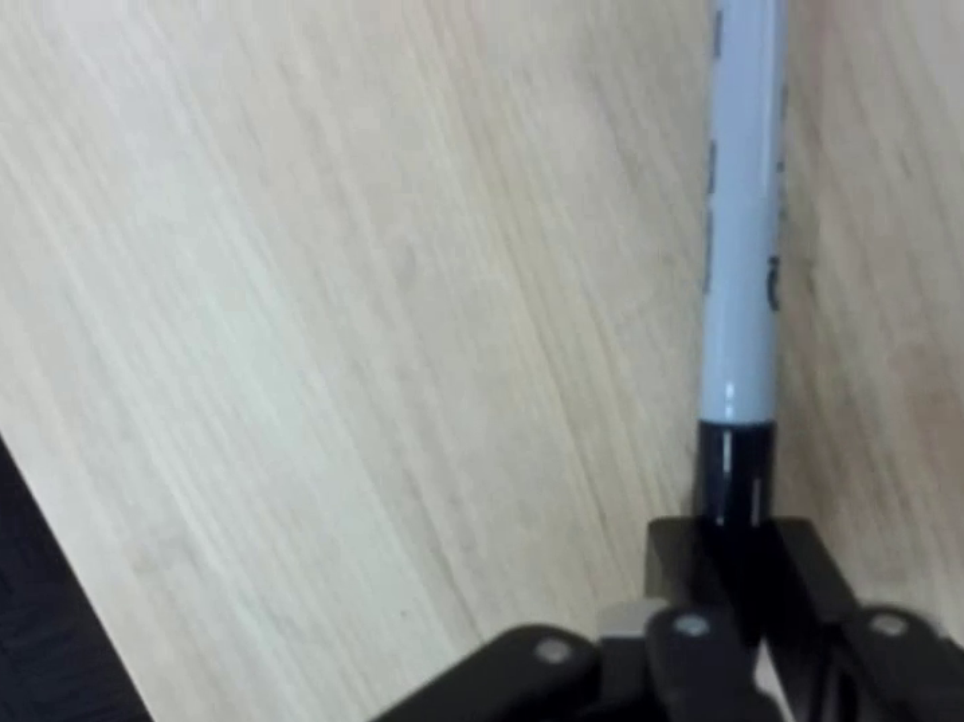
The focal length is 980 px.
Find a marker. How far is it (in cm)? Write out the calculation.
Position in the image: (745, 156)
Opposite edges: (706, 263), (776, 265)
Apparent size = sqrt((776 - 706)^2 + (265 - 263)^2) = 70 px
True size ≈ 1.1 cm
Distance = focal length * true size / apparent size = 980 * 1.1 / 70 = 15.4 cm
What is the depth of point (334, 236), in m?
0.170
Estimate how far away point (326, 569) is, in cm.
18.4
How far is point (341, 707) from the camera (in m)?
0.191
